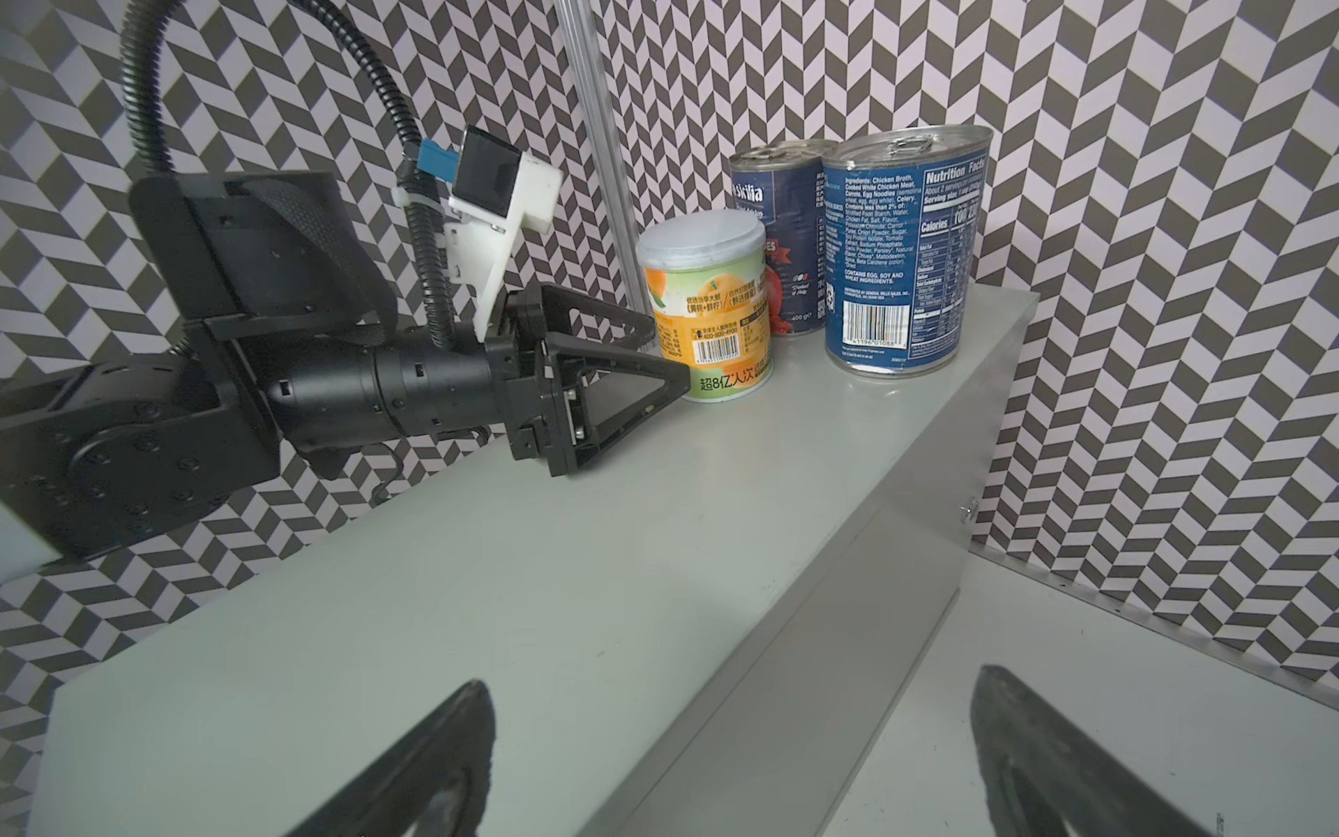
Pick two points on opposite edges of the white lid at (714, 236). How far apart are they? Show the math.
Real size ≈ 7.1 cm
Endpoints: (637, 252), (763, 227)
Size in pixels = √((763 − 637)² + (252 − 227)²) = 128 px
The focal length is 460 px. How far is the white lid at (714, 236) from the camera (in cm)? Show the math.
Distance from the camera = focal length × real size / size in pixels = 460 × 7.1 / 128 = 25.5 cm
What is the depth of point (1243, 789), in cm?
39.2
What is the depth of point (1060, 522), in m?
0.548
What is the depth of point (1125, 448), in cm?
46.6
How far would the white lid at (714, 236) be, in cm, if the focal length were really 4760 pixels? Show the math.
Distance from the camera = focal length × real size / size in pixels = 4760 × 7.1 / 128 = 264.0 cm
